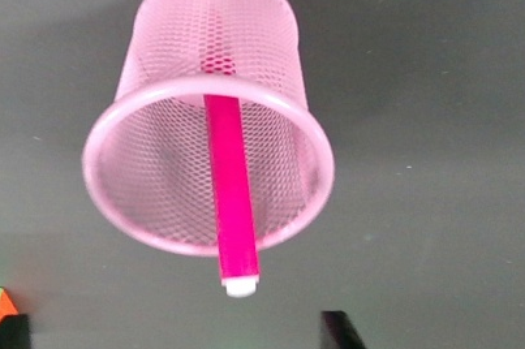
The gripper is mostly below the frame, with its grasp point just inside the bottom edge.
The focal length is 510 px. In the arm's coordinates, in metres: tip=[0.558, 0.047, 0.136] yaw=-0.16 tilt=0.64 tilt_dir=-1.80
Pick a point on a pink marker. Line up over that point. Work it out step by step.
Pink marker: pixel (232, 203)
Spot straight below the gripper: (202, 96)
Offset right in the picture: about 0.016 m
Offset up in the picture: about 0.012 m, after correcting for the viewing angle (in raw pixels, the point is below the landing spot)
Picture right, in the arm's axes = (cos(yaw), sin(yaw)) = (cos(-0.16), sin(-0.16)) = (0.987, -0.159)
Picture up, in the arm's axes = (-sin(yaw), cos(yaw)) = (0.159, 0.987)
Move = offset right * picture right + offset up * picture up = 0.016 * (0.987, -0.159) + 0.012 * (0.159, 0.987) = (0.018, 0.009) m
New position = tip + move = (0.558, 0.047) + (0.018, 0.009) = (0.576, 0.056) m
Length of the move = sqrt(0.018^2 + 0.009^2) = 0.02012 m
Lined up before moving (within 0.02 m)? 0.02012 >= 0.02, so no
